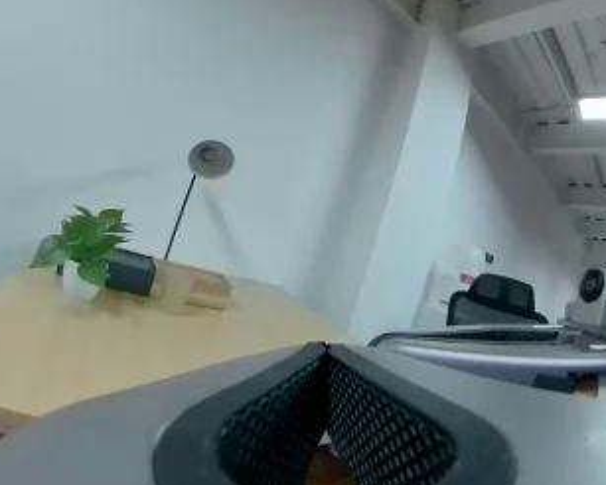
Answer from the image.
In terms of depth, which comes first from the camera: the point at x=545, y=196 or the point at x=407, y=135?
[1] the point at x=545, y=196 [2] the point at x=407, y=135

2

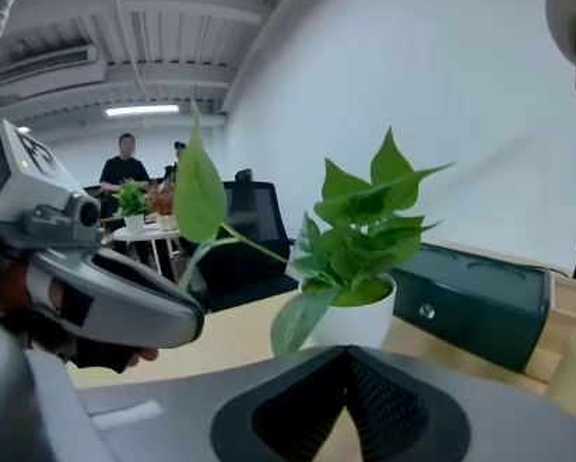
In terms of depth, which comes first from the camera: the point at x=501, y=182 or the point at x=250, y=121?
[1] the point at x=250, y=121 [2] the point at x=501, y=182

2

